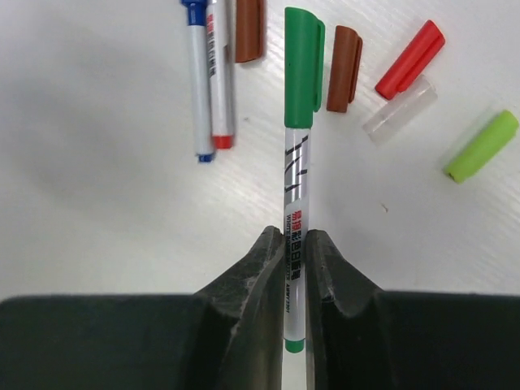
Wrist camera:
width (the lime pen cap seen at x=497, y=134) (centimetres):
1.3
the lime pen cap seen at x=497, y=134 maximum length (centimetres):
4.1
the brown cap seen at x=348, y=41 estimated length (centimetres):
4.0
